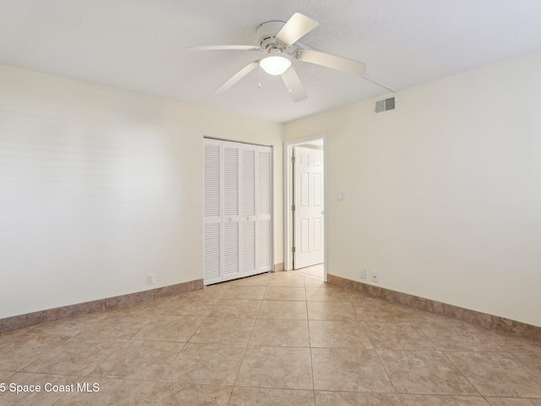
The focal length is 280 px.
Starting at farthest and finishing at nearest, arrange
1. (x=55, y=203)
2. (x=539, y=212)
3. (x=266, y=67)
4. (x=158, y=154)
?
(x=158, y=154) > (x=55, y=203) > (x=539, y=212) > (x=266, y=67)

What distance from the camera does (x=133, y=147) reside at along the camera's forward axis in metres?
3.29

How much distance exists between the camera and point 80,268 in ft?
9.71

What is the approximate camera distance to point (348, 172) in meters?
3.76

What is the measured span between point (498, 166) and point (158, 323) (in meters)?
3.59

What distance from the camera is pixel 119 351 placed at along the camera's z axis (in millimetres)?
2255

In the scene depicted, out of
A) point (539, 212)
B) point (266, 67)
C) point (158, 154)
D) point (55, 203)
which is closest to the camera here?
point (266, 67)

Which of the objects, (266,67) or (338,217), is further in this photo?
(338,217)

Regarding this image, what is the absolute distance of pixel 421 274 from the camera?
305cm

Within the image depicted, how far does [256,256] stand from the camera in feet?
14.6

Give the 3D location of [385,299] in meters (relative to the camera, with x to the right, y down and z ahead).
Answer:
(1.41, 1.19, 3.34)

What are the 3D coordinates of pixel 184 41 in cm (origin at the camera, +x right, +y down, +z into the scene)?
(-67, -127, 217)

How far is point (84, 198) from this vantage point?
2.97 meters

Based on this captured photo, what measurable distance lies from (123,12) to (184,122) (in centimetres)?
183

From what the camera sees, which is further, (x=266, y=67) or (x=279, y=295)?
(x=279, y=295)

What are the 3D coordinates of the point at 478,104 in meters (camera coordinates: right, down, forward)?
(2.02, -0.96, 2.63)

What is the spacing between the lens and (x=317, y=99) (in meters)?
3.48

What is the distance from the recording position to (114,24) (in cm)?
197

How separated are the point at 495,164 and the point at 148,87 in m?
3.66

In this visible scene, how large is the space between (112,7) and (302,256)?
161 inches

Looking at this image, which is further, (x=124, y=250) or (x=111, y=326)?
(x=124, y=250)

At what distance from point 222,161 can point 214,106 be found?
2.51 ft

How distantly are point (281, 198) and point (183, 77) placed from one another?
96.8 inches
